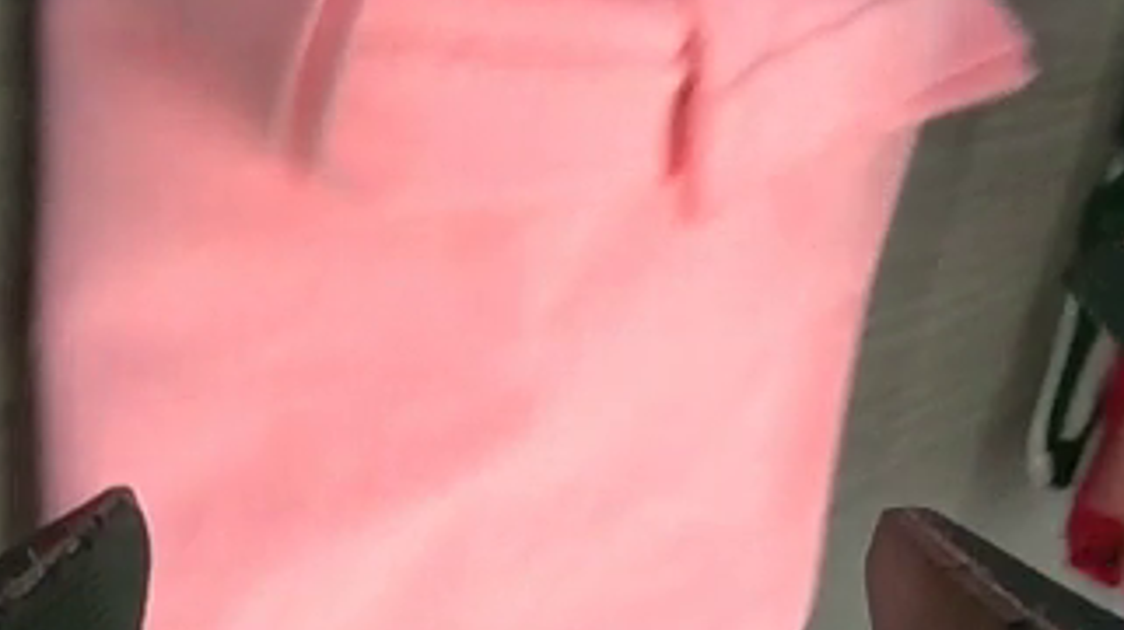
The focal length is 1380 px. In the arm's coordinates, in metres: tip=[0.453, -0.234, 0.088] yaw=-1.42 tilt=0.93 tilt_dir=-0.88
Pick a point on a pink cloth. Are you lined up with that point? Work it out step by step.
Pink cloth: pixel (502, 19)
Spot straight below the gripper: (198, 365)
Gap right in the picture ≈ 0.042 m
Gap up in the picture ≈ 0.041 m
Picture right, in the arm's axes = (cos(yaw), sin(yaw)) = (cos(-1.42), sin(-1.42)) = (0.150, -0.989)
Picture up, in the arm's axes = (-sin(yaw), cos(yaw)) = (0.989, 0.150)
Move = gap right × picture right + gap up × picture up = 0.042 × (0.150, -0.989) + 0.041 × (0.989, 0.150) = (0.047, -0.035) m
New position = tip + move = (0.453, -0.234) + (0.047, -0.035) = (0.500, -0.269) m
Distance to move = √(0.047² + (-0.035)²) = 0.059 m
Lined up (within 0.02 m)? 0.059 ≥ 0.02, so no
